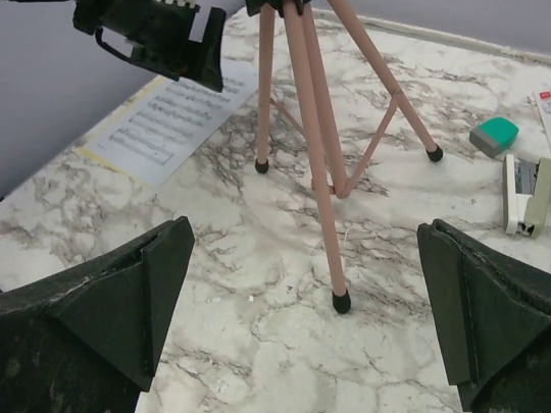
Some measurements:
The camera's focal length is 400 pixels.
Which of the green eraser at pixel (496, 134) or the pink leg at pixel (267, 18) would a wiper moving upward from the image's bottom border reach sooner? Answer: the green eraser
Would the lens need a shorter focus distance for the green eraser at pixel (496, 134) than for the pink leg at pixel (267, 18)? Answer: no
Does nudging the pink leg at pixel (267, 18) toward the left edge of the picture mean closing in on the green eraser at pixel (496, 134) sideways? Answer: no
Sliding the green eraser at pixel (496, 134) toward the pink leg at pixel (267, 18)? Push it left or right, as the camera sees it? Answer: left
